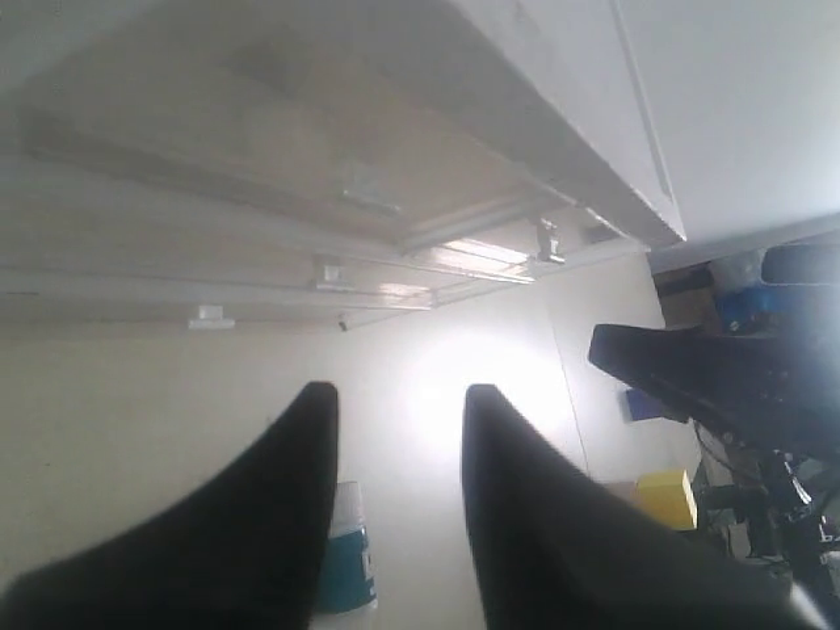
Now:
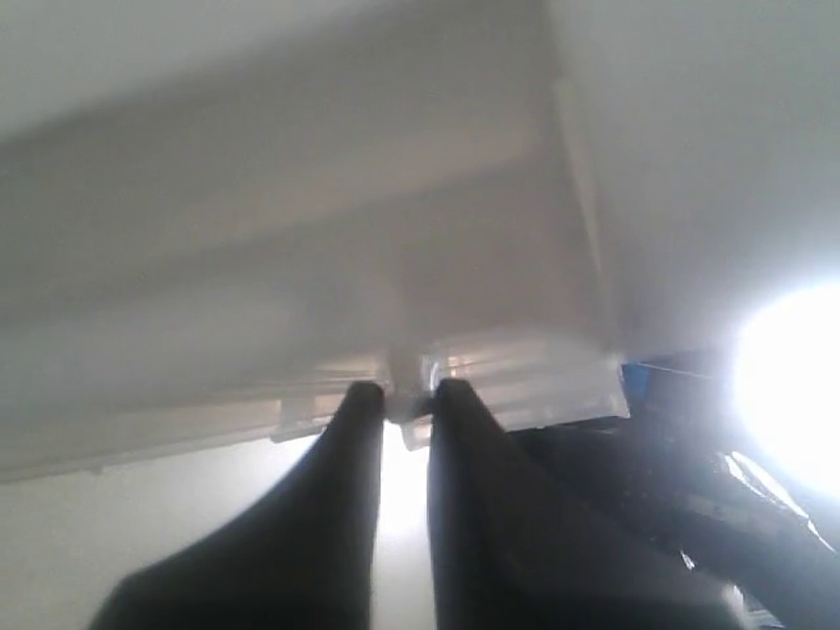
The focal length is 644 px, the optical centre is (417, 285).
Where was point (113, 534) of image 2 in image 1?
[205, 391]
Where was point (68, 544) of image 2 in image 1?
[169, 392]
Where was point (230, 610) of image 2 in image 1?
on the gripper
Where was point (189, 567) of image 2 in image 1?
on the gripper
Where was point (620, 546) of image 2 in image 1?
on the gripper
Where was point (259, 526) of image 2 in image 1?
on the gripper
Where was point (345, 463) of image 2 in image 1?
on the gripper
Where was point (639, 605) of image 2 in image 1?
on the gripper
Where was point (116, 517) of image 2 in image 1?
[207, 379]
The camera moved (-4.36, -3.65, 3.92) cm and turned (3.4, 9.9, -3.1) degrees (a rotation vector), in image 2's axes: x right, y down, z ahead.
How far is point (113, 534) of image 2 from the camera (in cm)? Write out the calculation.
In image 1: (205, 391)
Lens distortion: small
Without the rotation = (205, 391) rotated by (-3.4, -9.9, 3.1) degrees = (62, 425)
Parallax in y = 425 - 534 = -109 px
Pixels from centre = 425 - 285 = 140 px
Depth = (focal length · move down - pixels from centre · move ahead) / parallax = (644 · (-3.65) - 140 · 3.92) / (-109) = (-2350.6 - 548.8) / (-109) = -2899.4 / (-109) = 26.6 cm
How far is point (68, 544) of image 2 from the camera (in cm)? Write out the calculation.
In image 1: (169, 392)
Lens distortion: small
Without the rotation = (169, 392) rotated by (-3.4, -9.9, 3.1) degrees = (19, 425)
Parallax in y = 425 - 544 = -119 px
Pixels from centre = 425 - 285 = 140 px
Depth = (focal length · move down - pixels from centre · move ahead) / parallax = (644 · (-3.65) - 140 · 3.92) / (-119) = (-2350.6 - 548.8) / (-119) = -2899.4 / (-119) = 24.4 cm
